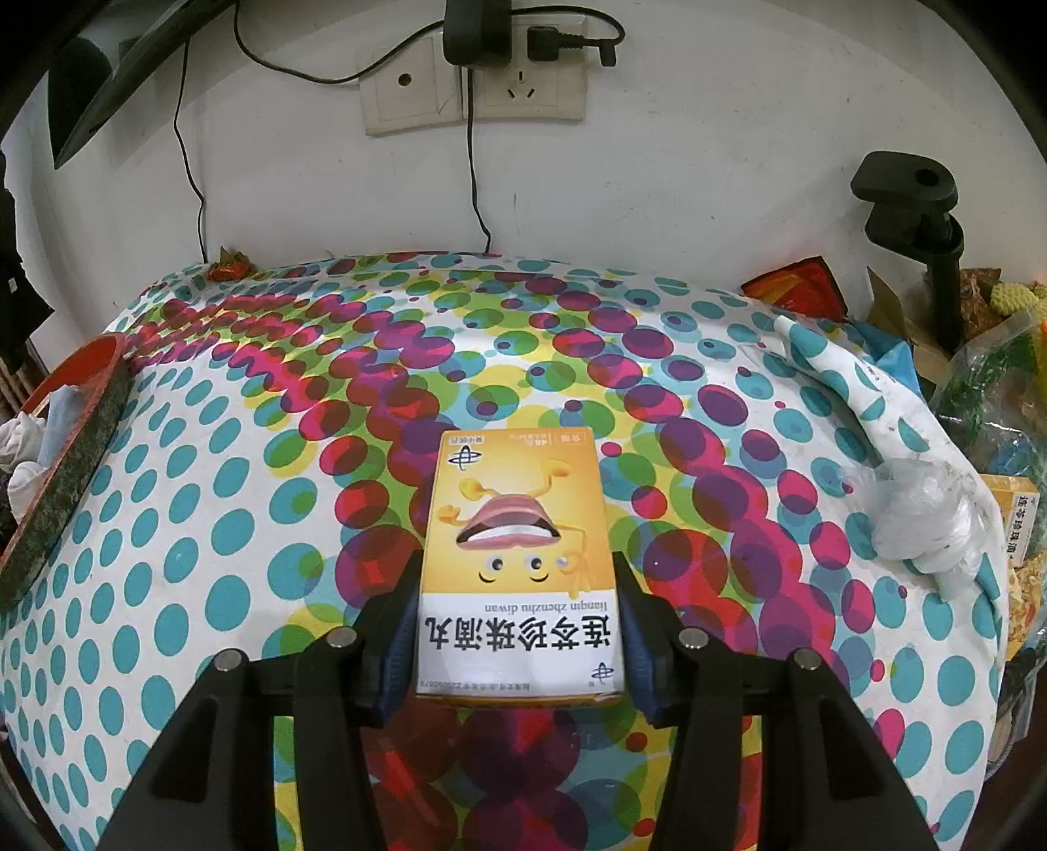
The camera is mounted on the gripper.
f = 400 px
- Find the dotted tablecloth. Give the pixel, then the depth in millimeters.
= column 195, row 524, 145 mm
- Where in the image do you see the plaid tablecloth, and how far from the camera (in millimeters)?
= can't see any plaid tablecloth
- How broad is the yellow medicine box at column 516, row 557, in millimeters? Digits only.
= 50
